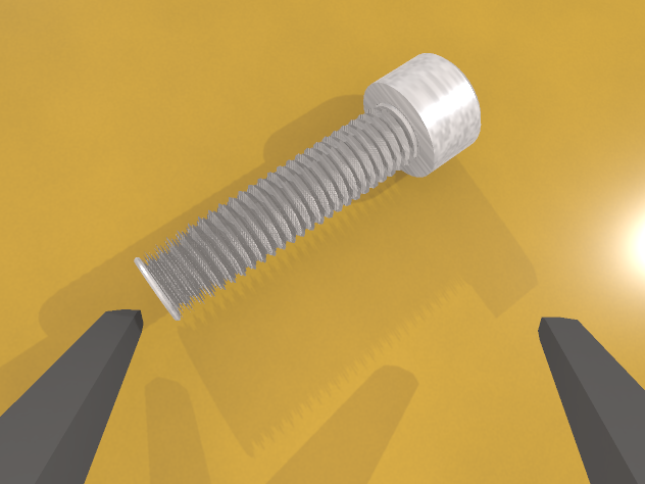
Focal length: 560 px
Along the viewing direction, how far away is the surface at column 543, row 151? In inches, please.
Looks like 5.8in.
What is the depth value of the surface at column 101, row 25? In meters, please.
0.139m, roughly.
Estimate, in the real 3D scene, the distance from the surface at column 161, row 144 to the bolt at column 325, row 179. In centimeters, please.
That's roughly 4.3cm.
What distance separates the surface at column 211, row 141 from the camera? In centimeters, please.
13.6cm, roughly.
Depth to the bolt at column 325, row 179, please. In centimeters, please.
Looks like 11.8cm.
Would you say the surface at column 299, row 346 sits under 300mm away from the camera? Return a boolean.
true
